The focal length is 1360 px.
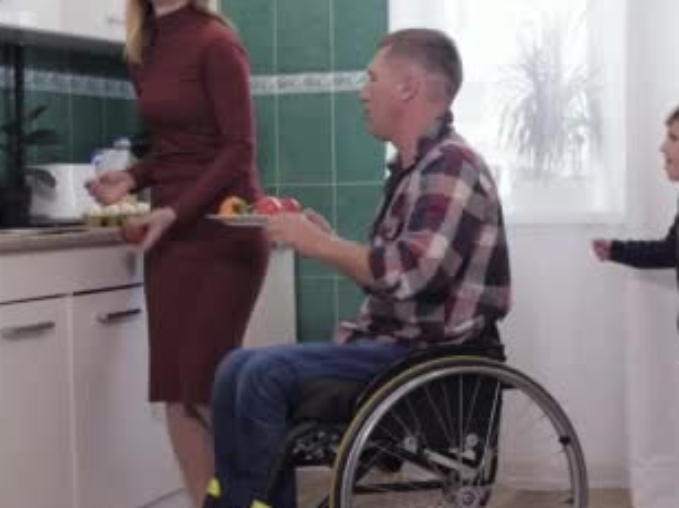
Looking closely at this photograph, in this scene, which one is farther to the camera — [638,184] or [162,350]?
[638,184]

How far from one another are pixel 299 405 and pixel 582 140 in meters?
1.73

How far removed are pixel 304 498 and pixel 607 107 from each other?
1.40 meters

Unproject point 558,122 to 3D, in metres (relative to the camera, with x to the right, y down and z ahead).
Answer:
(0.63, -0.38, 3.89)

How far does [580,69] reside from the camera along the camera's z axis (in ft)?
12.7

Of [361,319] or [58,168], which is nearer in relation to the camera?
[361,319]

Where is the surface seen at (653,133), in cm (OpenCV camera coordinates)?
(84, -32, 361)

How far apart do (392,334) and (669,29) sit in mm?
1498

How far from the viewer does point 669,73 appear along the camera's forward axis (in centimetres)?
361

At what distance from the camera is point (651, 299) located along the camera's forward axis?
11.8 ft

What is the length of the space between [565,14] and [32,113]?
5.01 ft

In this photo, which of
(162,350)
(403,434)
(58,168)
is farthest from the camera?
(58,168)

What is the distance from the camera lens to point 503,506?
3.71m

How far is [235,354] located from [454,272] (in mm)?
485

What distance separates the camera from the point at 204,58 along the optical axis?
294 centimetres

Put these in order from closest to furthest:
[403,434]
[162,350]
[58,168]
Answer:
[403,434]
[162,350]
[58,168]

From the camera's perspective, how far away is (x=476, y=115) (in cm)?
399

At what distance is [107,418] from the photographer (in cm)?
322

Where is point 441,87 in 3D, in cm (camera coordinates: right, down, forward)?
(20, -32, 262)

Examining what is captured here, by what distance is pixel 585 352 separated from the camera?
388 cm

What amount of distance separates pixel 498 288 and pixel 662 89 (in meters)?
1.32

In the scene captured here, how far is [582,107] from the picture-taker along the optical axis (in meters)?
3.88

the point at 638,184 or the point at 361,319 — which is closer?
the point at 361,319
